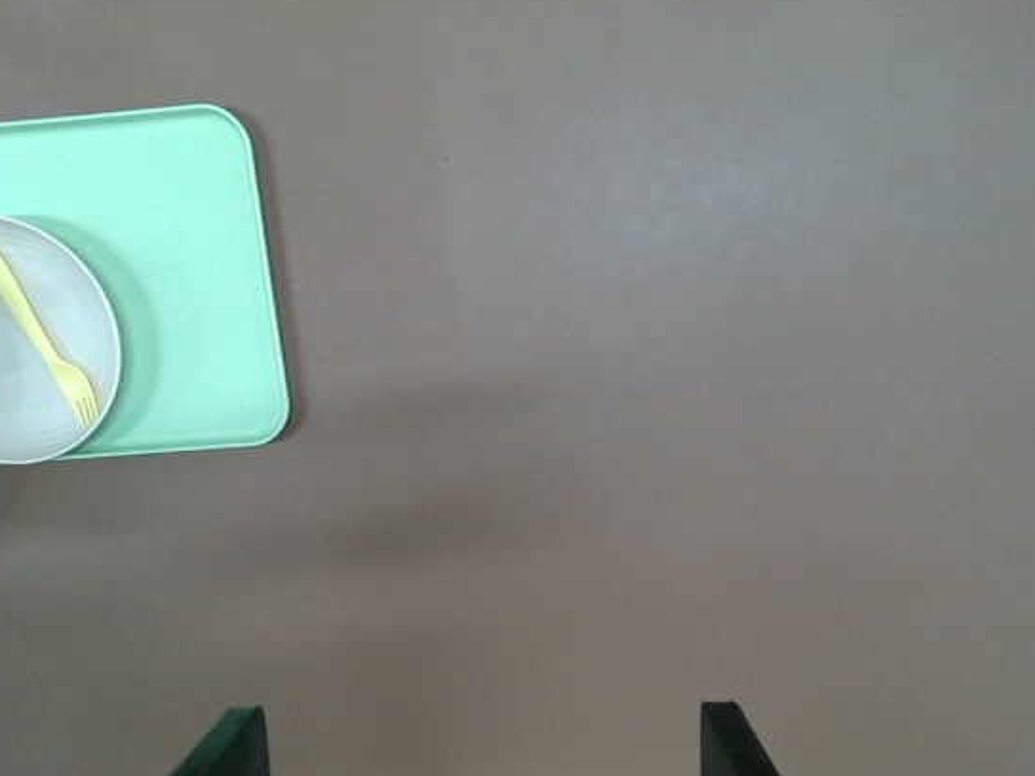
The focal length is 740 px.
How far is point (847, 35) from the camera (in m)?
0.531
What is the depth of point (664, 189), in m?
0.560
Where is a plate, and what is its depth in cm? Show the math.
Pixel: (31, 425)
Edge pixels: (20, 221), (20, 463)
Size in the image = 463 - 221 = 242 px
True size: about 19.8 cm
Distance from the camera = focal length * true size / size in the image = 740 * 19.8 / 242 = 60.5 cm
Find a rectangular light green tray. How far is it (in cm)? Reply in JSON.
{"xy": [151, 191], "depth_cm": 57.4}
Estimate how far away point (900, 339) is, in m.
0.578
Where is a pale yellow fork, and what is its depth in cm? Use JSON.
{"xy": [75, 385], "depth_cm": 59.9}
